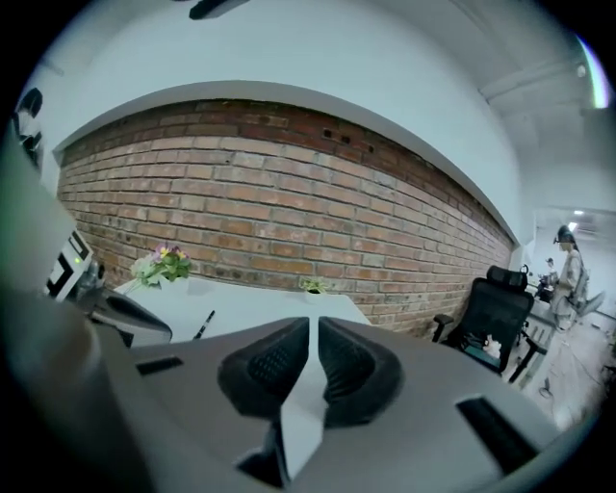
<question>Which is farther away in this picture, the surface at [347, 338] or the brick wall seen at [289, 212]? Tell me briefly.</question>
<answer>The brick wall seen at [289, 212], it's more distant.</answer>
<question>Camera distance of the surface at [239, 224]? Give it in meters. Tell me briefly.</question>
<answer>That's 0.471 m.</answer>
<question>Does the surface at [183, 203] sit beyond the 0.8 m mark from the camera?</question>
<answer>no</answer>
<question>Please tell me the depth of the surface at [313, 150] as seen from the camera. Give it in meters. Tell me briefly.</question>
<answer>Estimated at 0.483 m.</answer>
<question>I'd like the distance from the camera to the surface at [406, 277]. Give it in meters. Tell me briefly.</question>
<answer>I'd estimate 0.651 m.</answer>
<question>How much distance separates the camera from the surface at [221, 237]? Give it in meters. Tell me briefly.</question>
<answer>About 0.463 m from the camera.</answer>
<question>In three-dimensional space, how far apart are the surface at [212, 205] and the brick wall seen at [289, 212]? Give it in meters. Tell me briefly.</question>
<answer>They're about 0.279 m apart.</answer>
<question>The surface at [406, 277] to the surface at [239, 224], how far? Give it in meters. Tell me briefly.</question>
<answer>0.783 m</answer>
